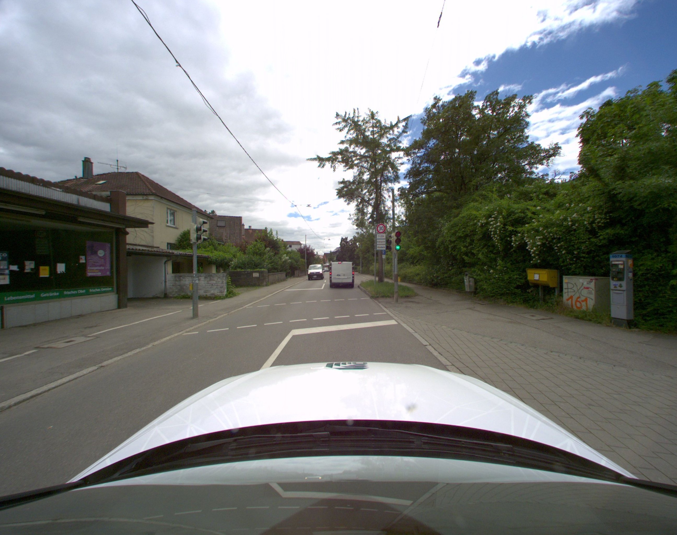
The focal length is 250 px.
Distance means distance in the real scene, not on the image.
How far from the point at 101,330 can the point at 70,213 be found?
3.42 metres

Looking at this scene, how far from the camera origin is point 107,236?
964 cm

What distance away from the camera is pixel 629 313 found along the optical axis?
20.2ft

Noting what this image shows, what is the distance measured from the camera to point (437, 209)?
51.7 feet

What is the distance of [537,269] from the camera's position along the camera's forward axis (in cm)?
864

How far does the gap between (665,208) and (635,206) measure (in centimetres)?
45

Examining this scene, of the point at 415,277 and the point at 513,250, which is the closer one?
the point at 513,250

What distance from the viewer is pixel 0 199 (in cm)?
562

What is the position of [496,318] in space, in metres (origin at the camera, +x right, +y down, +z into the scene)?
(4.64, 1.56, 7.67)

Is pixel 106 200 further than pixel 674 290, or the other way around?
pixel 106 200

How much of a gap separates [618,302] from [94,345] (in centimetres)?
1201

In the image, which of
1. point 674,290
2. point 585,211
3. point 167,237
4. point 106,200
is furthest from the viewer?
point 167,237

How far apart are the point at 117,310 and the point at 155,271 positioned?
428 cm

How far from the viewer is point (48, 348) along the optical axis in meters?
5.02

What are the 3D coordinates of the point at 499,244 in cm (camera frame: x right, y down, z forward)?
(574, -80, 932)

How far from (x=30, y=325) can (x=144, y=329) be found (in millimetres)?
3373

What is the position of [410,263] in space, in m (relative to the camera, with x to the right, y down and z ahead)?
(6.81, -0.23, 25.60)

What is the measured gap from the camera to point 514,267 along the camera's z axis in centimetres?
964

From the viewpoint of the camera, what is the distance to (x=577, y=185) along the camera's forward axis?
28.5 ft

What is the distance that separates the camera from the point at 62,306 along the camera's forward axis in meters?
7.83

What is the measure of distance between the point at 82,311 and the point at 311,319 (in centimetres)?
777

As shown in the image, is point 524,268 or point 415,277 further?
point 415,277

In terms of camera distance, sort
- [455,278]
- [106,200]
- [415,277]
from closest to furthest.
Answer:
[106,200]
[455,278]
[415,277]
